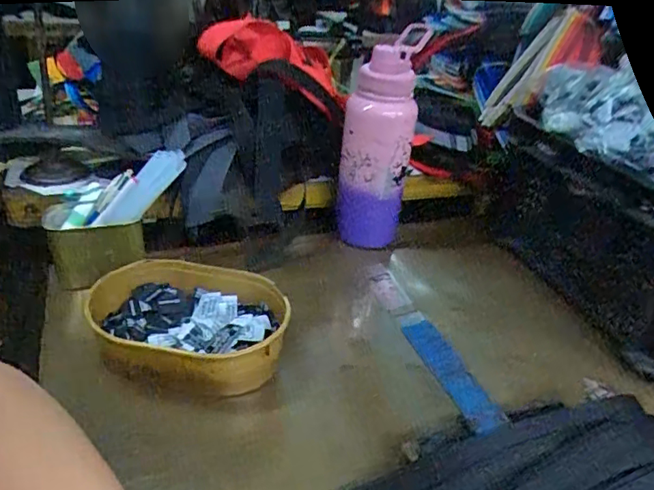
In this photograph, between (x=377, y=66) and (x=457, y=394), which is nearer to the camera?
(x=457, y=394)

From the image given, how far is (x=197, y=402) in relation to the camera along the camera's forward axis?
18.20 inches

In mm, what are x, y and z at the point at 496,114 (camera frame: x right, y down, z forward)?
(237, -182, 747)

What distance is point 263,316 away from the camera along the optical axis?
528mm

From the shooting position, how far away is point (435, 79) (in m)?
0.88

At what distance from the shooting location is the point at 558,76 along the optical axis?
0.68 metres

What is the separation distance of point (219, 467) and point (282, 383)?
0.10 metres

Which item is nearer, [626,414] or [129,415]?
[626,414]

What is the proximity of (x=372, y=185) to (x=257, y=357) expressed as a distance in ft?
0.91

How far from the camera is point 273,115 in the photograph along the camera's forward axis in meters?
0.76

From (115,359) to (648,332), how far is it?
0.51 meters

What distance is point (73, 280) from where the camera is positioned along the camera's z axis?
0.59m

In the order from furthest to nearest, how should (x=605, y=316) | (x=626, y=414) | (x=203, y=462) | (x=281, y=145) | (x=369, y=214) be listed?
(x=281, y=145)
(x=369, y=214)
(x=605, y=316)
(x=203, y=462)
(x=626, y=414)

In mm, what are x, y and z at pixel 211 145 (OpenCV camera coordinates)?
(-146, -125, 674)

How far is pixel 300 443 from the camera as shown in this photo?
0.46m

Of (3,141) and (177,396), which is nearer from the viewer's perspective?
(177,396)

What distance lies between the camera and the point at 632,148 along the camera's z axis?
54.0 centimetres

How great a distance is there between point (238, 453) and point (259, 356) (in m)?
0.08

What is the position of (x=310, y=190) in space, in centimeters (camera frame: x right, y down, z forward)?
(-2.2, -7.2, 69.9)

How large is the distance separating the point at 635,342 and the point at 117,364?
19.81 inches

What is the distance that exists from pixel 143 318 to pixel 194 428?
128 millimetres

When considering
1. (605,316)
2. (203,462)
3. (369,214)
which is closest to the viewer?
(203,462)

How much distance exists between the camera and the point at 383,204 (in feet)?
2.28
